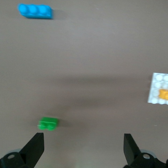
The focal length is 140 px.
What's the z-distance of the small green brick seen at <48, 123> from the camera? 54.2 centimeters.
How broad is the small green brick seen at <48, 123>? I'd say 7.7 centimeters.
